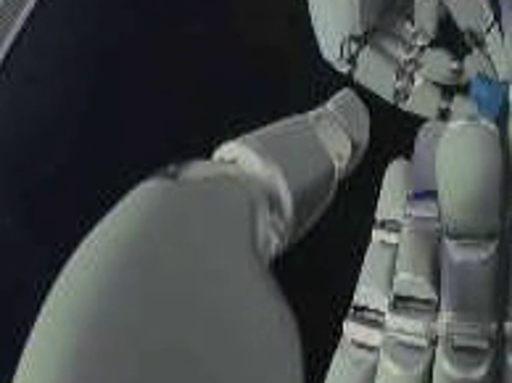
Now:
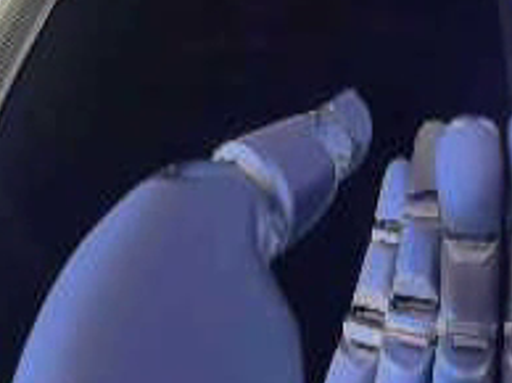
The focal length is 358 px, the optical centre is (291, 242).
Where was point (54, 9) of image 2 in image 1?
out of view
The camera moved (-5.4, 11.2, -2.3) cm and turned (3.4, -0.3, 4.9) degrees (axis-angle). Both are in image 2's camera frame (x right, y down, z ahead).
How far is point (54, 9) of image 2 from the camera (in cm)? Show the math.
Match in image 1: out of view, so can't triangulate
Depth by eye ≈ 121.4 cm
